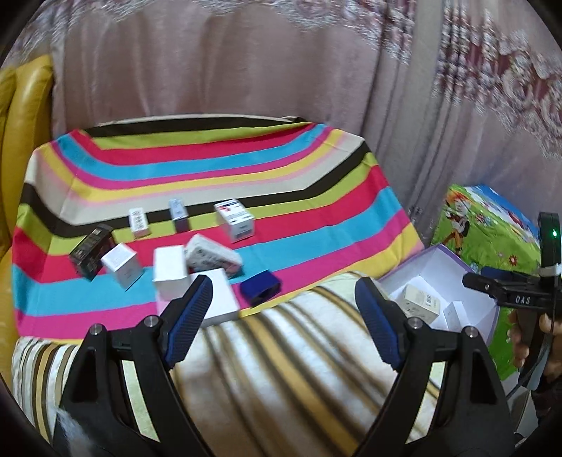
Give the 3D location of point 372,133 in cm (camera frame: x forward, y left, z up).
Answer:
(70.7, -32.5, 31.6)

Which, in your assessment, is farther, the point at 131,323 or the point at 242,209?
the point at 242,209

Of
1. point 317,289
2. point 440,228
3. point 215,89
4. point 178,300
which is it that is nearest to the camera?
point 178,300

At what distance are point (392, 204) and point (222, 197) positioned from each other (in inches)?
15.16

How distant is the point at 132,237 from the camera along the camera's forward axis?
11.92 inches

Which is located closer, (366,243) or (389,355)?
(389,355)

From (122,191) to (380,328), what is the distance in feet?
1.826

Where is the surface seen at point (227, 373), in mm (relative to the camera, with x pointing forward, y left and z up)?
(127, 42, -115)

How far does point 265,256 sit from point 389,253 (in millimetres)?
242

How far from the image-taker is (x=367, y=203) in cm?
48.5

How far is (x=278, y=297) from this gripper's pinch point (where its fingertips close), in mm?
157

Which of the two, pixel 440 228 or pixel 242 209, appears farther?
pixel 440 228

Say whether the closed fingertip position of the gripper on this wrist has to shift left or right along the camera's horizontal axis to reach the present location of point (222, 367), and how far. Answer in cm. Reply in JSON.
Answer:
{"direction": "left", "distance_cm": 4.7}

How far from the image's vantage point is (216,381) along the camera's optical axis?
118mm

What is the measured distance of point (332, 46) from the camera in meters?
0.537

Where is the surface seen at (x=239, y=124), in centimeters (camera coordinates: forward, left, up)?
(66.1, 14.8, 31.4)

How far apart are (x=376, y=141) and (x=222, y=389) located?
0.832 m

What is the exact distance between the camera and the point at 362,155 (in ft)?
1.787

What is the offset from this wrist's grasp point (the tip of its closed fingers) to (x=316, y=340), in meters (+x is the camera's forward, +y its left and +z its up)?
(0.031, -0.027, -0.068)

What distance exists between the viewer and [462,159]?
2.483ft

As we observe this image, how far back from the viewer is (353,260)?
35.3 cm

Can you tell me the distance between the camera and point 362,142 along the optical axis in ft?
1.838

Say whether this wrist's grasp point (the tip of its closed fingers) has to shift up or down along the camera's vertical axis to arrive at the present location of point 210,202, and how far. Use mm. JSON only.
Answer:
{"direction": "up", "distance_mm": 70}

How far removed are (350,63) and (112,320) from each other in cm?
86.9

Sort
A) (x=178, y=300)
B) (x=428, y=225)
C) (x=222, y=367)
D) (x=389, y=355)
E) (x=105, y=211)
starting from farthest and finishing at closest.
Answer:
(x=428, y=225), (x=105, y=211), (x=222, y=367), (x=178, y=300), (x=389, y=355)

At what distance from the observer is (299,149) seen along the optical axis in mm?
686

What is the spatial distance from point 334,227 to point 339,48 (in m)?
0.599
